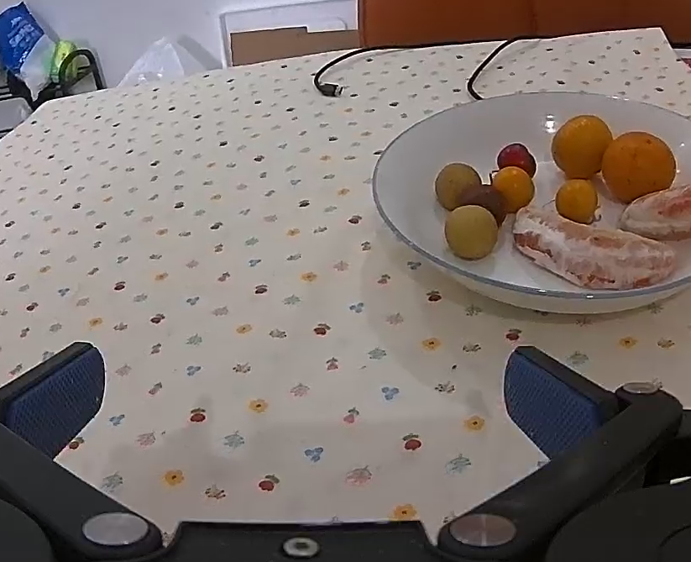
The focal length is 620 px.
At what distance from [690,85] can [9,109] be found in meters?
2.19

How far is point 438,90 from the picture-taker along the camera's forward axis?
508 mm

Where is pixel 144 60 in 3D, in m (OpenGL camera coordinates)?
(-0.582, 0.634, -1.681)

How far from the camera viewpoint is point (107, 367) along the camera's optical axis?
29.2 cm

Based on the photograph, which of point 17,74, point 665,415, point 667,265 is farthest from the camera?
point 17,74

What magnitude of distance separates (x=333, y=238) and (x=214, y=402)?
129 millimetres

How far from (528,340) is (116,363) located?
0.20 meters

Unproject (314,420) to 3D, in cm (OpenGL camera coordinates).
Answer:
(-1.2, -5.7, -25.5)

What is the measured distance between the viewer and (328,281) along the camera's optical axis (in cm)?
32.5

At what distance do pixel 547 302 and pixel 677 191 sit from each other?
0.329ft

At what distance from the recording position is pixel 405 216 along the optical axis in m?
0.32

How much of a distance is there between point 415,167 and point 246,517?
217 millimetres

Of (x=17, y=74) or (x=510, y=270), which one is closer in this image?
(x=510, y=270)

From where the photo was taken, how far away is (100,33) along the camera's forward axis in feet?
6.03

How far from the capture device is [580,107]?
1.242ft

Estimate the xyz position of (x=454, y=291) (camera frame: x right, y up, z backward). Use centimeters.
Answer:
(5.3, -0.5, -30.6)

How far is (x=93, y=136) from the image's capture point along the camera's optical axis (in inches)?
21.56

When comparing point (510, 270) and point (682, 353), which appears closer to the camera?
point (682, 353)

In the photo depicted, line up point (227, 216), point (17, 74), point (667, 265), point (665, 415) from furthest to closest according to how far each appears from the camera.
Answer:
1. point (17, 74)
2. point (227, 216)
3. point (667, 265)
4. point (665, 415)

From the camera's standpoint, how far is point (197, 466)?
0.24 meters

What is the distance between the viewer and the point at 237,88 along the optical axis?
0.58 m

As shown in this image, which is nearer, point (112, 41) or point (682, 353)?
point (682, 353)

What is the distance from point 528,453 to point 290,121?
35.3cm
